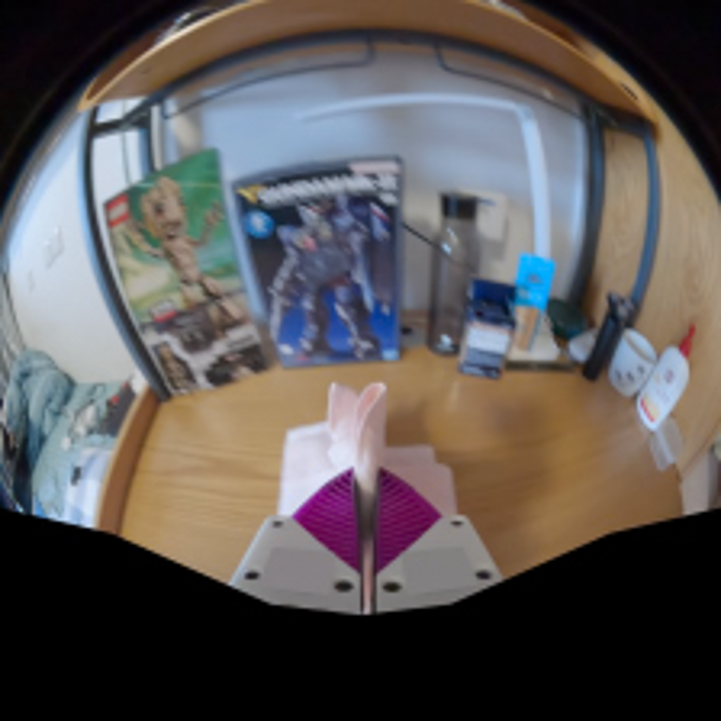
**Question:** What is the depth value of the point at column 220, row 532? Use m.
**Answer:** The point at column 220, row 532 sits about 0.25 m away.

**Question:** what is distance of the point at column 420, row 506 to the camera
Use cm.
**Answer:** It's 11 cm away.

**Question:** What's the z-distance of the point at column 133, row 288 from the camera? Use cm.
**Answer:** Roughly 30 cm.

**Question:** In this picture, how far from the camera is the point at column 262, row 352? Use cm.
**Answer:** 44 cm from the camera.

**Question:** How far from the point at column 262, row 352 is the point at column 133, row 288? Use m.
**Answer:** About 0.24 m apart.

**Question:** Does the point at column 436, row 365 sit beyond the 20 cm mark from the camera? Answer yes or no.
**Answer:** Yes

